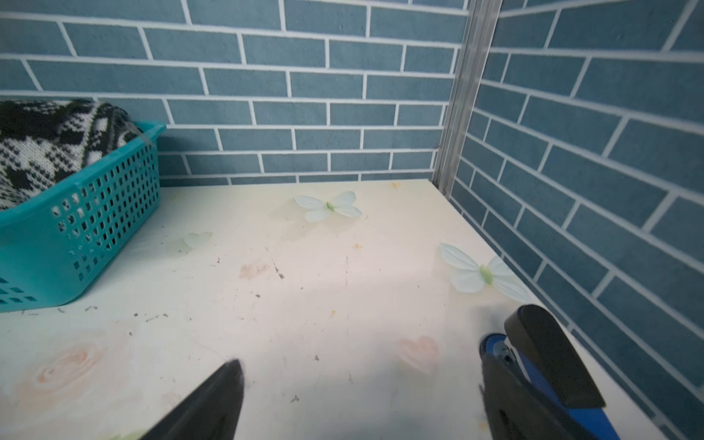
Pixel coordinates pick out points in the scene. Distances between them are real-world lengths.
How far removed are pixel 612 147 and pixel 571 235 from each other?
0.095 m

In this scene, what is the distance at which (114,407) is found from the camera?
17.4 cm

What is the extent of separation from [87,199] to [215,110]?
22.6 cm

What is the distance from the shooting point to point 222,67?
0.372m

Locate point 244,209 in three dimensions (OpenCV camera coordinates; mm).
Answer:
(-168, -22, 382)

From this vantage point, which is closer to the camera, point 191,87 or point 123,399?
point 123,399

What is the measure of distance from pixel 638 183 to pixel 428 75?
0.310m

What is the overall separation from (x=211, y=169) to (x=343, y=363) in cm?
40.0

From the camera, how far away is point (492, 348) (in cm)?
22.2

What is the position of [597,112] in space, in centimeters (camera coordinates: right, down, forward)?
(25.2, -10.7, 25.3)

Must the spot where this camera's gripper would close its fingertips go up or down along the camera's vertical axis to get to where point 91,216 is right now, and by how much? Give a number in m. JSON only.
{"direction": "up", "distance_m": 0.058}

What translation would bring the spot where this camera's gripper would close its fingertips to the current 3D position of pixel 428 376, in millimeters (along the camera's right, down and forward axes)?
(63, 66, 109)

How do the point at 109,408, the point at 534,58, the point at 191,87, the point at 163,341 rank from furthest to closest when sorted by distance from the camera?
1. the point at 191,87
2. the point at 534,58
3. the point at 163,341
4. the point at 109,408

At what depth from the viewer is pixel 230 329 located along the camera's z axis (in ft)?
0.741

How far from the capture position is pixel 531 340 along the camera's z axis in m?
0.172

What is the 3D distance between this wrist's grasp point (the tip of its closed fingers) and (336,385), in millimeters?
120

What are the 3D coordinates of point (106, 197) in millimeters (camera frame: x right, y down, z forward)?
(-258, -27, 258)

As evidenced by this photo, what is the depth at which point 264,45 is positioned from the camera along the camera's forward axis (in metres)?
0.366

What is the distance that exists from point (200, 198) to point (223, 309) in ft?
0.765

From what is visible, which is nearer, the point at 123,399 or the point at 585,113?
the point at 123,399

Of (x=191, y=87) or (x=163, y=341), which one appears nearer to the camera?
(x=163, y=341)

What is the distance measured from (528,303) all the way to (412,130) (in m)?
0.326

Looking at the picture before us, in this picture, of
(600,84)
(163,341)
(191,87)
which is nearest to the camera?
(163,341)

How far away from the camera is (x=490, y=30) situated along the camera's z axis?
1.233 ft

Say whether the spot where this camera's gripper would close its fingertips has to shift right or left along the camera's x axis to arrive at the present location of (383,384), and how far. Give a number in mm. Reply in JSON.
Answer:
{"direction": "right", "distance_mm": 24}

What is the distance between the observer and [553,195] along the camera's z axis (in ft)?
1.002

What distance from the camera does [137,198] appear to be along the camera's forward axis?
0.311m
